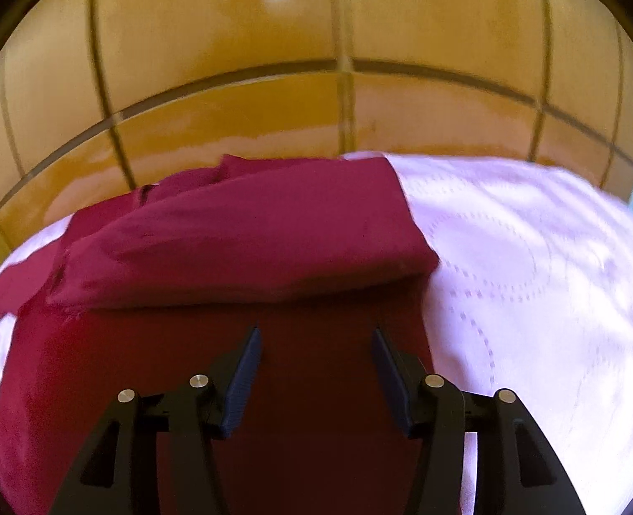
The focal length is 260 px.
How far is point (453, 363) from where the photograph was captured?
11.7cm

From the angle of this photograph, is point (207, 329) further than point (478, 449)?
Yes

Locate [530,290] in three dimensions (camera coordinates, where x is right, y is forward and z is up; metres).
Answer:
(0.155, 0.138, -0.022)

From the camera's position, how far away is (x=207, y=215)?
0.617 feet

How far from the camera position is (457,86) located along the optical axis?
29.3 cm

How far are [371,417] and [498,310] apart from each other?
0.105 metres

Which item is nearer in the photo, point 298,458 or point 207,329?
point 298,458

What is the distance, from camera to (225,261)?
0.159m

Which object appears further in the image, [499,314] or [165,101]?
[165,101]

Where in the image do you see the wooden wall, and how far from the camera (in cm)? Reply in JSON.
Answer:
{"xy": [317, 94], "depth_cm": 32.2}

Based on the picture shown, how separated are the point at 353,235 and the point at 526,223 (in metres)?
0.202

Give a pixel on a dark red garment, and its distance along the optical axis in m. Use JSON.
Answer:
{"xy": [242, 240], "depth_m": 0.170}

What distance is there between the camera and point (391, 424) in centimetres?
9.6

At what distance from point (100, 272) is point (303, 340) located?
176mm

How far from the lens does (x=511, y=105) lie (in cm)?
29.3

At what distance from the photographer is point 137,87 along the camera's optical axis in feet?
0.877

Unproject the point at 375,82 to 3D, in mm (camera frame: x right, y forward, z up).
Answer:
(85, 306, 255)

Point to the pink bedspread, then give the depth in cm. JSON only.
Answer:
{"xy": [526, 282], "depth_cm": 14.6}

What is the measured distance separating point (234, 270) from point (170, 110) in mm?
341

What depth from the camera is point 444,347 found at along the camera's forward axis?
0.408 ft
